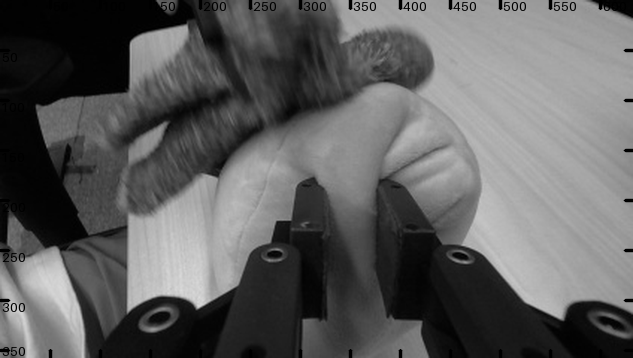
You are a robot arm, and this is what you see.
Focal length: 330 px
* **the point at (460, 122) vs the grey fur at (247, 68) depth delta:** 200 millimetres
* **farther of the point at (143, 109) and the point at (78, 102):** the point at (78, 102)
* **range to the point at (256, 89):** 100 millimetres
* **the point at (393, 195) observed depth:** 88 millimetres
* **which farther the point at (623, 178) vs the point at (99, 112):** the point at (99, 112)
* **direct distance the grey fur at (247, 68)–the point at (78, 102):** 1731 millimetres
